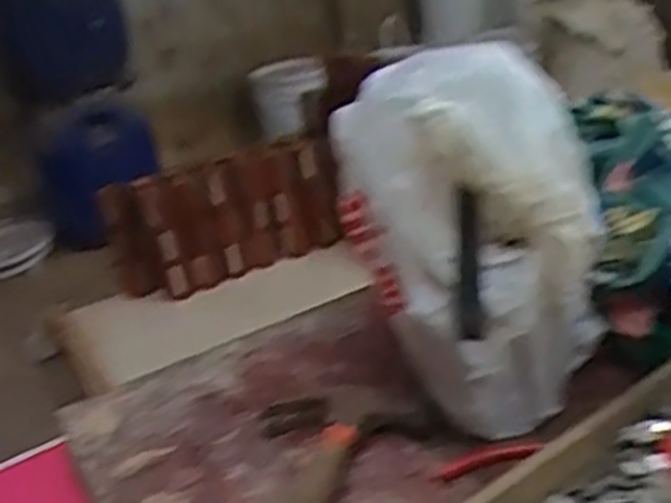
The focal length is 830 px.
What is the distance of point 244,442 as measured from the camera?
0.675 metres

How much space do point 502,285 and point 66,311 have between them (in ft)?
6.440

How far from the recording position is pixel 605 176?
0.626 meters

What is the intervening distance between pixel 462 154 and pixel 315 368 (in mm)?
323

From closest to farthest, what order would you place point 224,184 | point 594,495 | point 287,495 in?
point 594,495 < point 287,495 < point 224,184

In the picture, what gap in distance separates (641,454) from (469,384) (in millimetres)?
120

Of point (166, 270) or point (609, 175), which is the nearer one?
point (609, 175)

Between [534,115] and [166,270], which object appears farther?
[166,270]

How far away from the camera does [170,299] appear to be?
2269mm

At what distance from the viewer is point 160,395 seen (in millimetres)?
753

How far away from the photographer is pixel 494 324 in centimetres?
53.8

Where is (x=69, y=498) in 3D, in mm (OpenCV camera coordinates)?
(-294, 273, 921)

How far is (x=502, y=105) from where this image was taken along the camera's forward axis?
50.7cm

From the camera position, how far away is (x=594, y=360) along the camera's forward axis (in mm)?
670

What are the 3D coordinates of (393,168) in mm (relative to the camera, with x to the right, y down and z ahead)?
(36, -52, 517)

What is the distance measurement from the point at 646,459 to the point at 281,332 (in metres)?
0.394

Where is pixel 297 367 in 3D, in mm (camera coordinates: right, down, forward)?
(-35, 106, 757)

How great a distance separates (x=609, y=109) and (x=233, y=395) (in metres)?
0.419

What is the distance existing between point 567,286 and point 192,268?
1837 millimetres

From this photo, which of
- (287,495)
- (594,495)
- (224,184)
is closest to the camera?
(594,495)

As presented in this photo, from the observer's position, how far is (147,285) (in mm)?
2340

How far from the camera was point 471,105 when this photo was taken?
491mm

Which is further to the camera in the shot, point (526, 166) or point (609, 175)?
point (609, 175)
